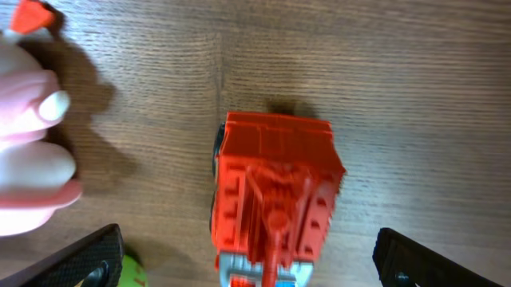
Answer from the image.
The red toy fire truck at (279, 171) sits one inch from the gripper's fingertips.
